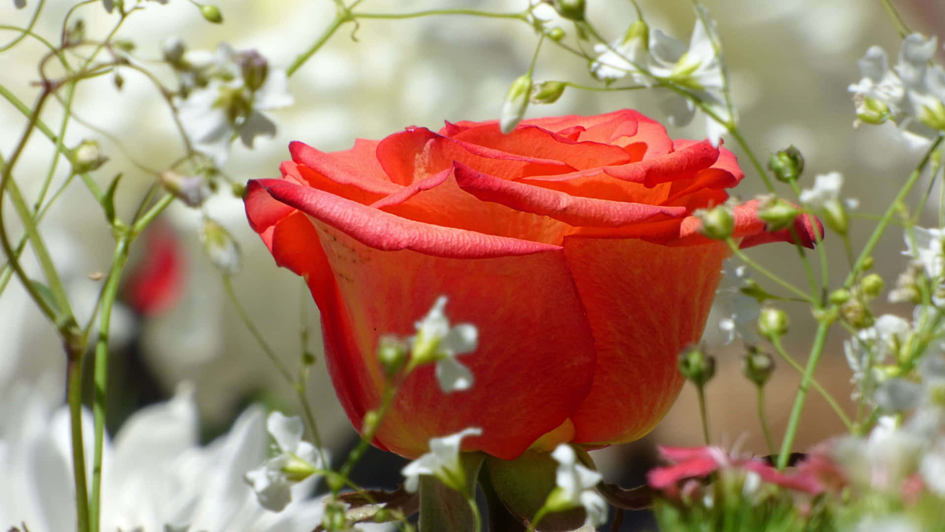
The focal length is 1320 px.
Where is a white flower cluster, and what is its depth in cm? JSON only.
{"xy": [672, 68], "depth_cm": 15.4}
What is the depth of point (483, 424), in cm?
16.3
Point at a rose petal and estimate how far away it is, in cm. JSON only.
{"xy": [556, 201], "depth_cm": 15.1}
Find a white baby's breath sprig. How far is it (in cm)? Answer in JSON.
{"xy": [444, 348], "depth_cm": 14.0}
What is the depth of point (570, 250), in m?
0.16
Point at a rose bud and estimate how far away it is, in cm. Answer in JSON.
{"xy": [514, 272], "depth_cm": 15.8}
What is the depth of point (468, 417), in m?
0.16
